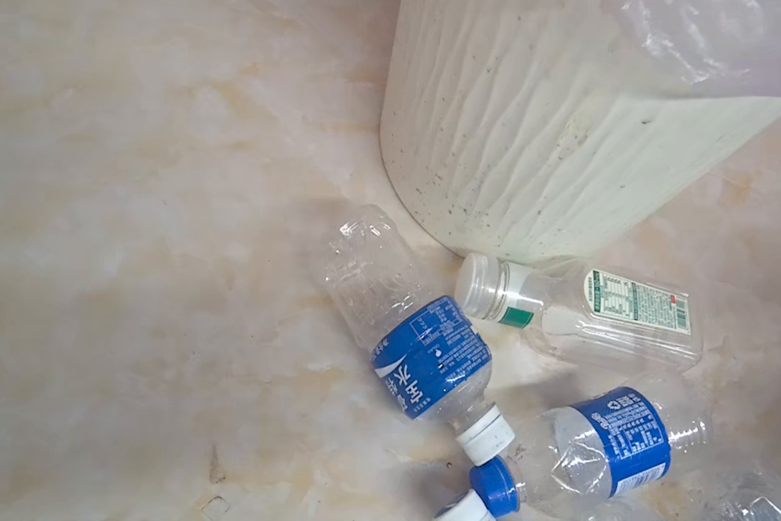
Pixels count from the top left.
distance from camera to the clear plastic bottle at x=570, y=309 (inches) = 13
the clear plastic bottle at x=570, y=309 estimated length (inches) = 7
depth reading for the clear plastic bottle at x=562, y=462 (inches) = 11
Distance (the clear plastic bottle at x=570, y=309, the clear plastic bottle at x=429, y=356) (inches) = 4
